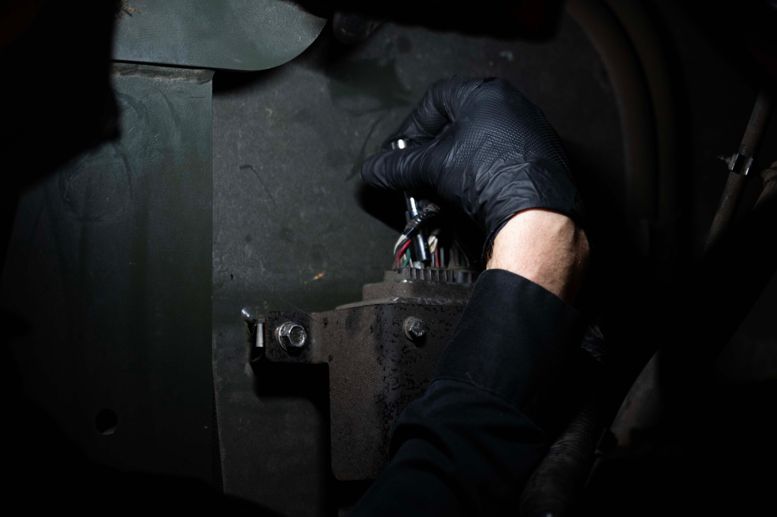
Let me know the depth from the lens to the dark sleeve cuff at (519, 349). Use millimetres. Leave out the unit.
503
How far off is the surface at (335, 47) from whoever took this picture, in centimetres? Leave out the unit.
72.1
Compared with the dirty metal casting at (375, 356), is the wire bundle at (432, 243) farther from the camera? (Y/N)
Y
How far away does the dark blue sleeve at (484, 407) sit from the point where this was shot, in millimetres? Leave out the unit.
494
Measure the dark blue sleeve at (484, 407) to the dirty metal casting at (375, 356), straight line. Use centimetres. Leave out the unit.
10.5
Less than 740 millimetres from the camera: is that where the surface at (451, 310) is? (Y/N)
Y
